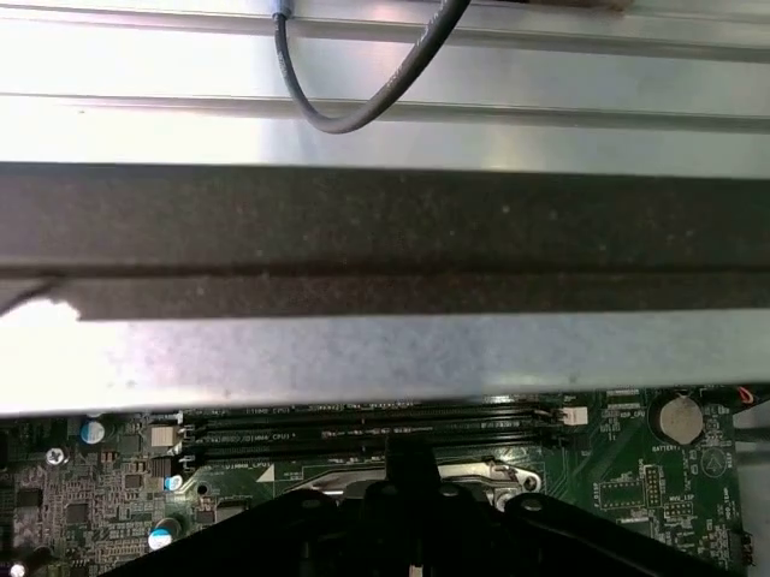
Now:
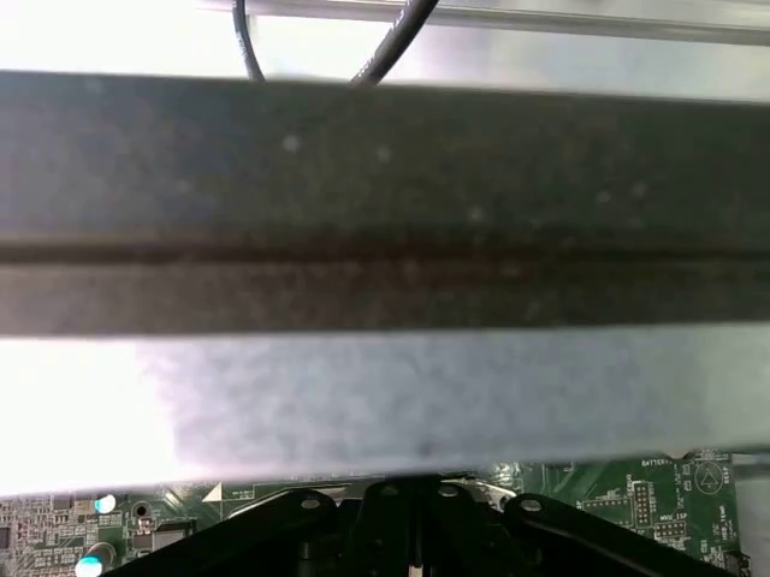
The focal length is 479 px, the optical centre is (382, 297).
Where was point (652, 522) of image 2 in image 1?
[662, 502]
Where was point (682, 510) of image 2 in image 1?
[689, 491]
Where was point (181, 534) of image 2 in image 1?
[239, 509]
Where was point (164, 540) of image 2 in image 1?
[224, 515]
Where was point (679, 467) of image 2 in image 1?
[686, 452]
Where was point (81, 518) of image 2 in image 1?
[149, 496]
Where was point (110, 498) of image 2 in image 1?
[177, 476]
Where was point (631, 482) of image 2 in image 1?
[642, 466]
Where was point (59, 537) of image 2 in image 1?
[130, 513]
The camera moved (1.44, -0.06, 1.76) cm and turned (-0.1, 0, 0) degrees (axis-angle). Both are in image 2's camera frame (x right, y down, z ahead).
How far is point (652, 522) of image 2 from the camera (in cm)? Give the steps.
Match in image 1: (662, 502)
Lens distortion: small
Corrected for the turn = (662, 502) rotated by (0.1, 0, 0) degrees = (662, 501)
Parallax in y = 501 - 522 = -21 px
Pixels from centre = 501 - 297 = 204 px
Depth = (focal length × move down - pixels from centre × move ahead) / parallax = (479 × (-0.06) - 204 × 1.76) / (-21) = (-28.74 - 359.04) / (-21) = -387.78 / (-21) = 18.5 cm
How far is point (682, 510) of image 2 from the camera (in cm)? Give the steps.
Match in image 1: (689, 491)
Lens distortion: small
Corrected for the turn = (689, 491) rotated by (0.1, 0, 0) degrees = (689, 490)
Parallax in y = 490 - 510 = -20 px
Pixels from centre = 490 - 297 = 193 px
Depth = (focal length × move down - pixels from centre × move ahead) / parallax = (479 × (-0.06) - 193 × 1.76) / (-20) = (-28.74 - 339.68) / (-20) = -368.42 / (-20) = 18.4 cm
